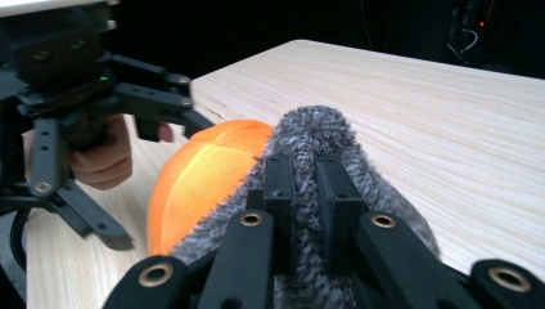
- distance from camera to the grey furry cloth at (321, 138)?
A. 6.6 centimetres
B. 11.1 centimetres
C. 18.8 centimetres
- B.
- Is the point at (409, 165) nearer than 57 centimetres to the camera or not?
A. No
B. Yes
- B.
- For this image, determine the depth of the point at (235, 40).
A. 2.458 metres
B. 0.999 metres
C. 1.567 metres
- B.
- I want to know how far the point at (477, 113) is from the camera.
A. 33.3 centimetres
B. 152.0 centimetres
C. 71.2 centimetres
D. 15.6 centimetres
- A.
